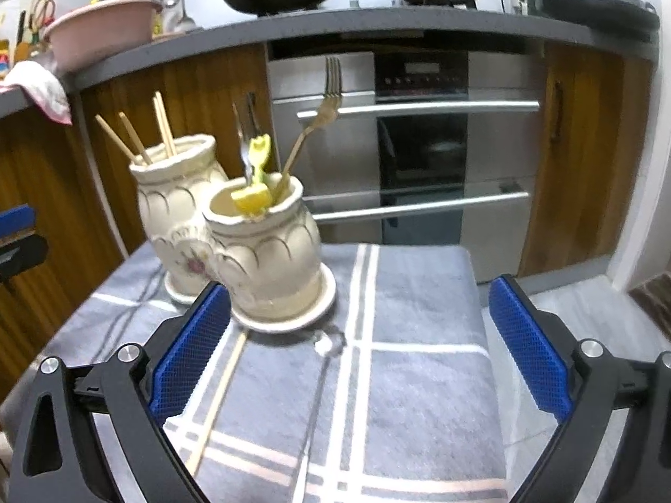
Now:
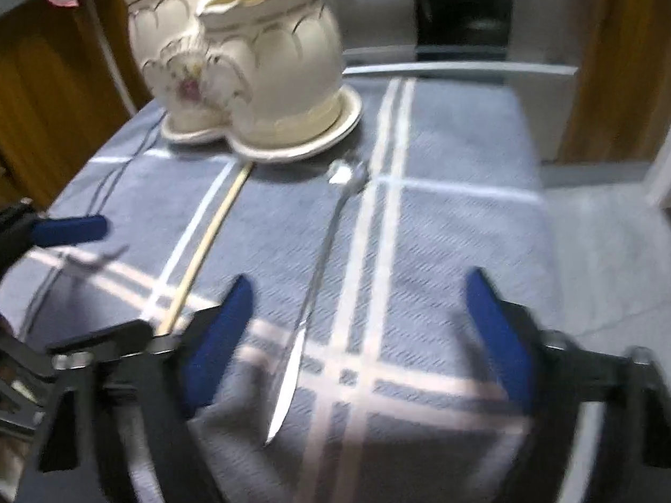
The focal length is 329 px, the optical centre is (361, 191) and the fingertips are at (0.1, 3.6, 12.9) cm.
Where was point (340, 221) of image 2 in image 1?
[326, 379]
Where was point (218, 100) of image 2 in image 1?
[224, 283]
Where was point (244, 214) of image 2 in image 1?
[249, 371]
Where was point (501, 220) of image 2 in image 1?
[448, 370]
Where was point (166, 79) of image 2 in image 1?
[175, 255]
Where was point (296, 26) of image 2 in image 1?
[287, 234]
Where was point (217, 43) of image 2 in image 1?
[224, 245]
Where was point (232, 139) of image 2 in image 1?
[232, 308]
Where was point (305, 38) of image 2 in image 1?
[294, 243]
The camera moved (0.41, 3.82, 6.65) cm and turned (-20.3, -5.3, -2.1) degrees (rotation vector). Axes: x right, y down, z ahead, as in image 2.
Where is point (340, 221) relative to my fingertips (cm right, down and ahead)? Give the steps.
Same point in image 1: (326, 379)
Lens distortion: too large to triangulate
Depth by eye ~ 18.7 cm
Right of the camera = (x - centre x) * depth / focal length = (340 - 361) * 18.7 / 329 = -1.2 cm
Down from the camera = (y - centre y) * depth / focal length = (221 - 191) * 18.7 / 329 = 1.7 cm
Offset = (right, down, depth) - fingertips = (-1.2, 1.7, 18.7) - (0.1, 3.6, 12.9) = (-1.3, -1.9, 5.8) cm
Between the fingers? no
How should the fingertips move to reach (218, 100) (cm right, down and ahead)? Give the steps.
Same point in image 1: (224, 283)
Lens distortion: too large to triangulate
Depth by eye ~ 18.4 cm
Right of the camera ~ -8.8 cm
Down from the camera ~ -5.7 cm
Offset = (right, down, depth) - fingertips = (-8.8, -5.7, 18.4) - (0.1, 3.6, 12.9) = (-8.9, -9.3, 5.5) cm
Between the fingers? no
